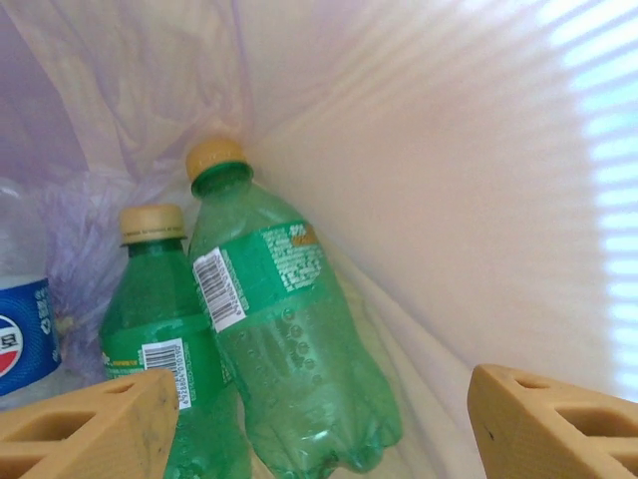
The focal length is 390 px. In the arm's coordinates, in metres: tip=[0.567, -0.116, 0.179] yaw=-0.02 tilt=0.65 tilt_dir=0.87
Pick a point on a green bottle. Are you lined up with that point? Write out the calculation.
Green bottle: pixel (156, 326)
Spot straight below the gripper: (243, 334)
Offset right in the image ≈ -0.032 m
Offset up in the image ≈ 0.000 m
Image right, in the arm's axes = (cos(yaw), sin(yaw)) = (cos(-0.02), sin(-0.02)) = (1.000, -0.020)
Image up, in the arm's axes = (-sin(yaw), cos(yaw)) = (0.020, 1.000)
Move = offset right · image right + offset up · image up = -0.032 · (1.000, -0.020) + 0.000 · (0.020, 1.000) = (-0.032, 0.001) m
Target = tip + move = (0.567, -0.116) + (-0.032, 0.001) = (0.535, -0.115) m
Distance to move = √((-0.032)² + 0.001²) = 0.032 m
Lined up (within 0.02 m)? 0.032 ≥ 0.02, so no
